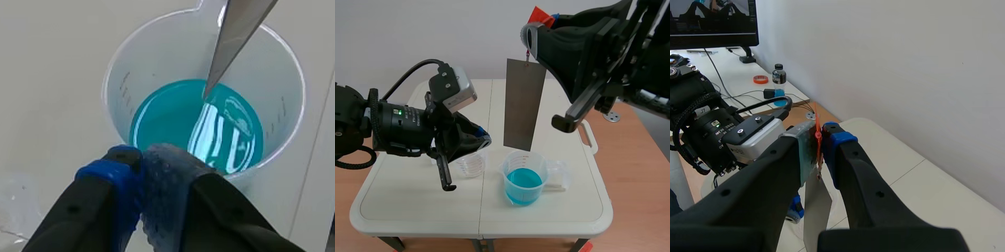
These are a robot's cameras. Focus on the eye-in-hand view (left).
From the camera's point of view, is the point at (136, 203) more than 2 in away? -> Yes.
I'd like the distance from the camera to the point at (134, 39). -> 22.7 cm.
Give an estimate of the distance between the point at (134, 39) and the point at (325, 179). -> 14.6 cm.
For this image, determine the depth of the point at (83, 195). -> 9.6 cm.
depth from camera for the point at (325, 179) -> 27.9 cm.
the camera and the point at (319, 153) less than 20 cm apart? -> No.
